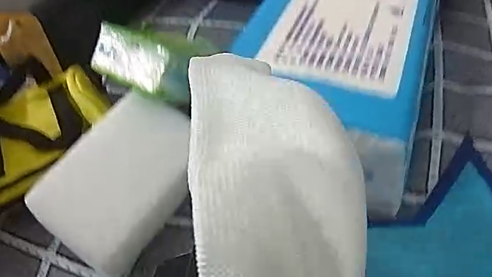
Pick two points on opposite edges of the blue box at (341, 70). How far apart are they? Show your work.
Real size ≈ 9.0 cm
Edge pixels: (231, 49), (425, 86)
Size in the image = √((425 − 231)² + (86 − 49)²) = 197 px
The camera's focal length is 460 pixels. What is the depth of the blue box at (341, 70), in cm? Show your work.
Distance from the camera = focal length × real size ÷ size in the image = 460 × 9.0 ÷ 197 = 21.0 cm
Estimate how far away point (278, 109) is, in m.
0.088
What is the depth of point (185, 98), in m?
0.214
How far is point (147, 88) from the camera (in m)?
0.210
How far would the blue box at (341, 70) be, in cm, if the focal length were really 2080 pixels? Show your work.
Distance from the camera = focal length × real size ÷ size in the image = 2080 × 9.0 ÷ 197 = 95.0 cm
